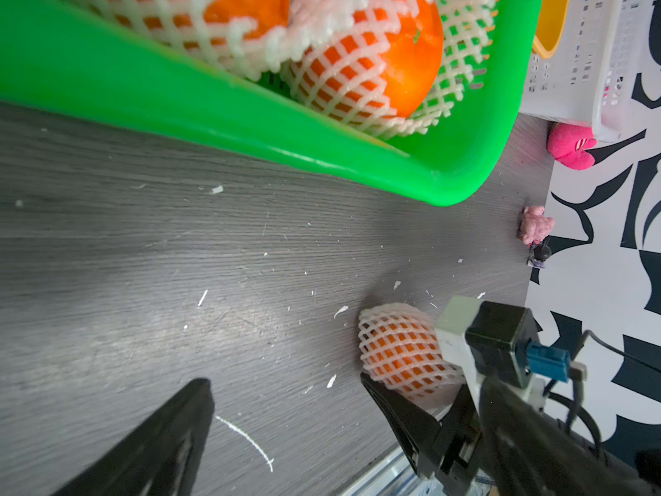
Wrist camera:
Question: What lateral offset separates the netted orange @ <400, 347> from the gripper's fingertips in m? Answer in JSON. Use signs: + is right.
Answer: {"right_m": 0.05}

Question: What's the camera depth reading for the netted orange @ <400, 347> in m? Answer in JSON.
Answer: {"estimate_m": 0.22}

